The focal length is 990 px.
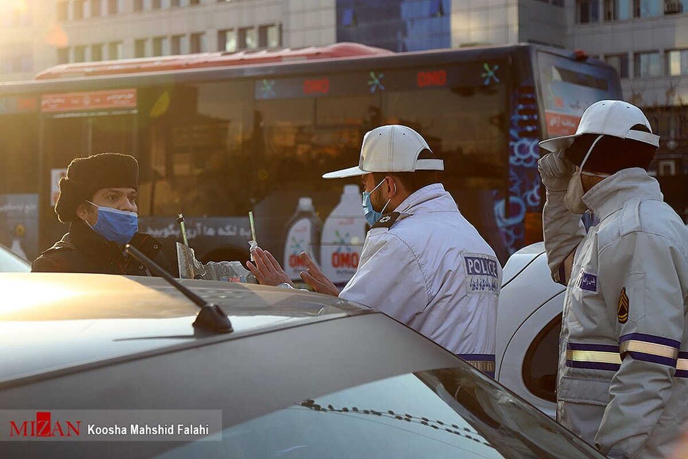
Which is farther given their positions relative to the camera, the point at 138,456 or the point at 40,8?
the point at 40,8

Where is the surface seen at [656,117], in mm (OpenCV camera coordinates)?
(12458, -4465, 39375)

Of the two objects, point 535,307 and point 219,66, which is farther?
point 219,66

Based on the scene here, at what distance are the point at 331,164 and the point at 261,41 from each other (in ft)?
143

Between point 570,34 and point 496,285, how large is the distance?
4898 cm

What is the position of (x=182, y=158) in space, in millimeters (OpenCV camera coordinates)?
(-2120, -930, 12984)

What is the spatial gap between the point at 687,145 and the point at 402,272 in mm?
36883

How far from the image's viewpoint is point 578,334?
2.86m

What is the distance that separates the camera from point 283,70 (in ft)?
40.8

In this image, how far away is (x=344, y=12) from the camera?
46875 mm

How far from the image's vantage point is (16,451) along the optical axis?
144 cm

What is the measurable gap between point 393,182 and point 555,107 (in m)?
8.10

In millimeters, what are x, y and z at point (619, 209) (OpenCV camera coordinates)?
(805, -59, 2889)

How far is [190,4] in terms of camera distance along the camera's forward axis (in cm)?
5641

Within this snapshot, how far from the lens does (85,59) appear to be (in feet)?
193

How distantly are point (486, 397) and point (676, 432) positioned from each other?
83cm

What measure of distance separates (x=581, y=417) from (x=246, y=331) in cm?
145

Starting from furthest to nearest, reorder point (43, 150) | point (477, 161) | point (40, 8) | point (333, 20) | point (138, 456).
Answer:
1. point (40, 8)
2. point (333, 20)
3. point (43, 150)
4. point (477, 161)
5. point (138, 456)

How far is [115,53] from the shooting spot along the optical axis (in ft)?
192

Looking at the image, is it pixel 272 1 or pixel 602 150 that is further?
pixel 272 1

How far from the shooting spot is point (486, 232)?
1103 centimetres

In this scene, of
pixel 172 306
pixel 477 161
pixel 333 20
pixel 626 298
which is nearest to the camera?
pixel 172 306

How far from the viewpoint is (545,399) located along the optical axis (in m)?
4.15
